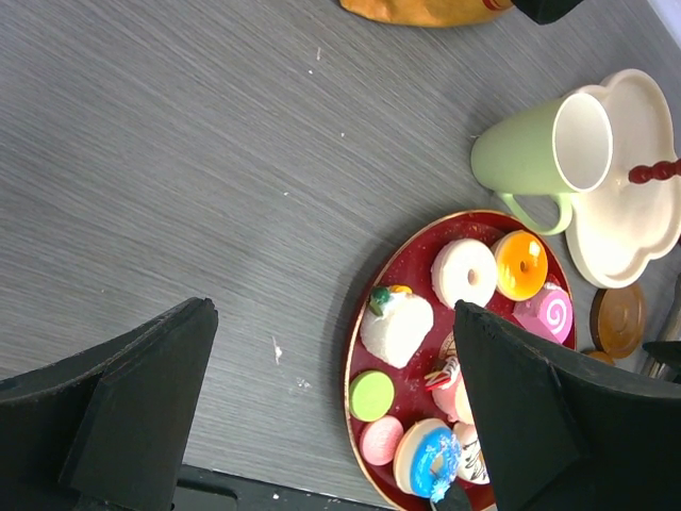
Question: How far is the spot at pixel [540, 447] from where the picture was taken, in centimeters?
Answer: approx. 8.7 cm

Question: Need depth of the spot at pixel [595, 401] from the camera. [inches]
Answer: approx. 2.7 in

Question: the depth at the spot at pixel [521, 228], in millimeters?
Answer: approx. 423 mm

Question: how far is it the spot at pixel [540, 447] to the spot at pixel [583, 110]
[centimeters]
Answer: approx. 35.9 cm

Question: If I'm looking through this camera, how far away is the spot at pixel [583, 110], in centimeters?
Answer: approx. 35.7 cm

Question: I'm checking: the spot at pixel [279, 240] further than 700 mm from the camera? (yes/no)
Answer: no

